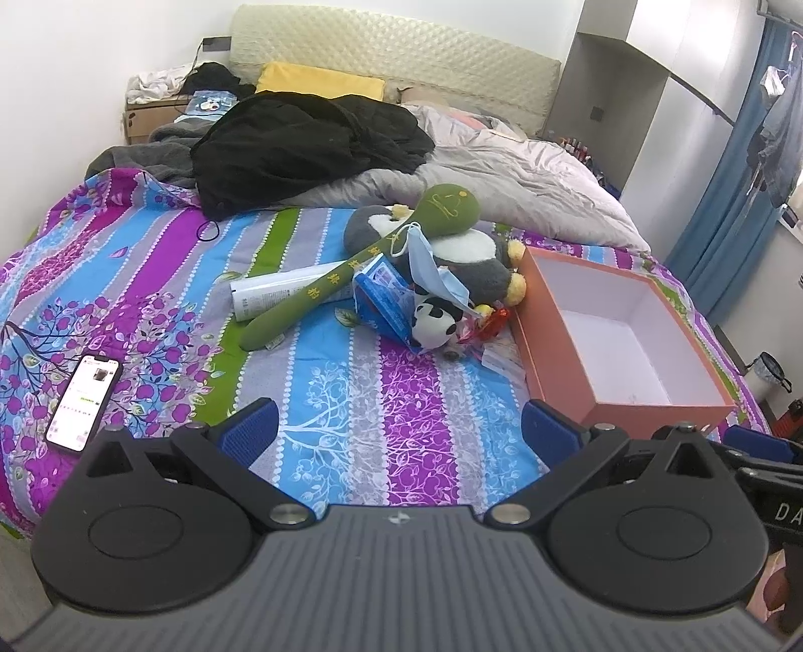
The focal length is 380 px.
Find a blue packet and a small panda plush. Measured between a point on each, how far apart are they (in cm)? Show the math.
Blue packet: pixel (383, 295), depth: about 50.6 cm
Small panda plush: pixel (436, 318), depth: about 48.8 cm
Difference in the image plane: about 7.6 cm
Depth difference = 50.6 - 48.8 = 1.8 cm
Total distance = sqrt(difference in the image plane^2 + depth difference^2) = sqrt(7.6^2 + 1.8^2) = 7.8 cm
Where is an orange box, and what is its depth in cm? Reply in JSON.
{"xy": [606, 349], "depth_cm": 63.2}
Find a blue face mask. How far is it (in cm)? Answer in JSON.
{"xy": [439, 281], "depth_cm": 48.4}
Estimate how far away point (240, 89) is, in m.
1.575
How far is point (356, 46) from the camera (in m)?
1.624
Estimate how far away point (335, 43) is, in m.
1.598
